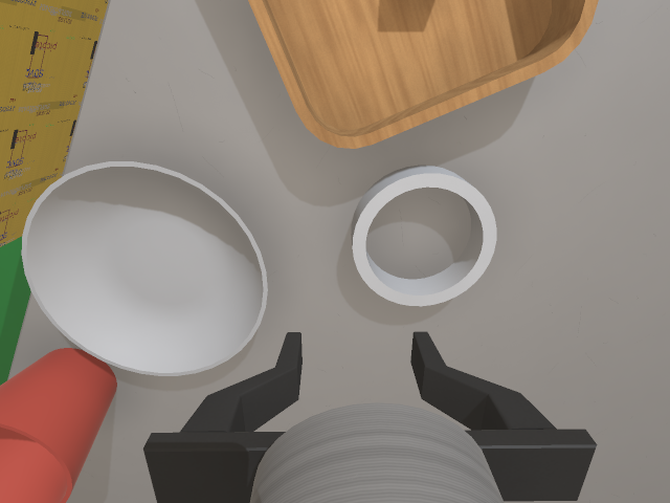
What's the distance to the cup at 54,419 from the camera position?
about 0.255 meters

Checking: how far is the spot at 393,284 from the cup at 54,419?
about 0.240 meters

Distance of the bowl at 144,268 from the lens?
about 0.283 meters

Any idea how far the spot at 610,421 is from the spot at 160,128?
about 0.436 meters

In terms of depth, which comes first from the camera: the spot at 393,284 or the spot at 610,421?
the spot at 393,284

